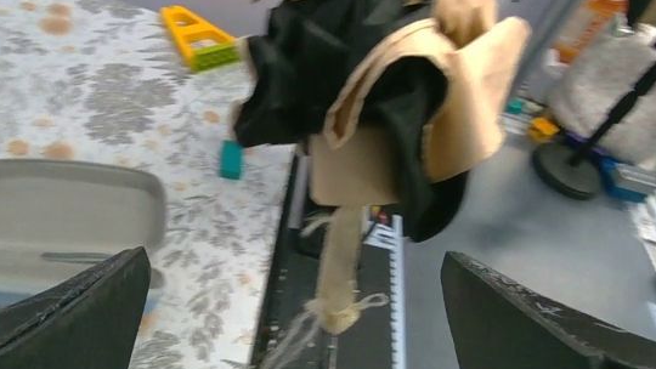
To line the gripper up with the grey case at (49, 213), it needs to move 8.9 inches to the left.
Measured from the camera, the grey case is 18.6 inches away.
